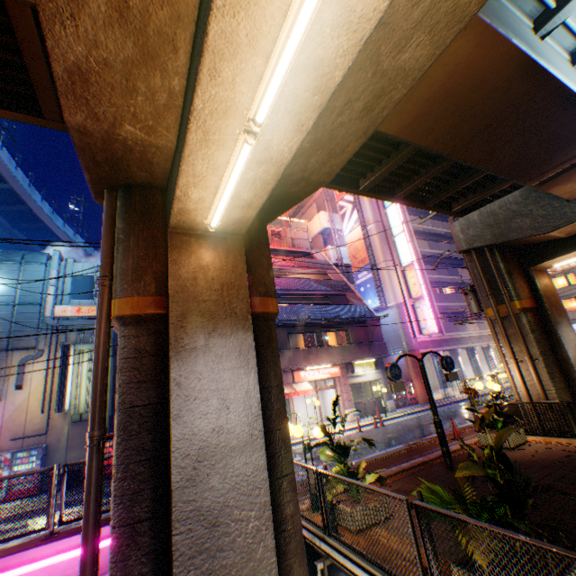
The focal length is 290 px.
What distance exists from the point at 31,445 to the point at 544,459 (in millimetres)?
21617

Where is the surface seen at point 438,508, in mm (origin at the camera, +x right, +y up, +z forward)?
(1939, -2842, 3705)

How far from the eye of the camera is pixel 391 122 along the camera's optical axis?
5773 mm

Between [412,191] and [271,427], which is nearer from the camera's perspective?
[271,427]

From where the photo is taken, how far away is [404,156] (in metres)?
8.69

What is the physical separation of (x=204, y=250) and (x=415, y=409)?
22658mm

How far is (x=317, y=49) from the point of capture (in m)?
2.93

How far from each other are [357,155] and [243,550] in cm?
978

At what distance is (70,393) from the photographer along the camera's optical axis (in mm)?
15664

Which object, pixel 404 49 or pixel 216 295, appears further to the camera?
pixel 216 295

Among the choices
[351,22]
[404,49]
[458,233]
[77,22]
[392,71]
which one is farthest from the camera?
[458,233]

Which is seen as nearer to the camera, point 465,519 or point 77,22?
point 77,22

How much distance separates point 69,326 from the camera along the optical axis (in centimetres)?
1711

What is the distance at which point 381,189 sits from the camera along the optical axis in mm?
10875

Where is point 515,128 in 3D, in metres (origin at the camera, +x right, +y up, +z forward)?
(5.05, 3.55, 6.39)

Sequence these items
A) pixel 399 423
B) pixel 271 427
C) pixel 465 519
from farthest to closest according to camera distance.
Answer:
pixel 399 423 > pixel 271 427 > pixel 465 519

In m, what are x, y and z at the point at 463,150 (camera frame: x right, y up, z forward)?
(4.16, 3.26, 6.85)

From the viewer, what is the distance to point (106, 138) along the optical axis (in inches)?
170

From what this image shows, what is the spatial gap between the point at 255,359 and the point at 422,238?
115 ft

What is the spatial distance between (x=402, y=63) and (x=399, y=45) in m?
0.26

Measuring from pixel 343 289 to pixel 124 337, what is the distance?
23231 millimetres

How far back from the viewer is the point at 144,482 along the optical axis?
4.41m

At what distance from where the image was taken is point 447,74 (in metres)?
4.96
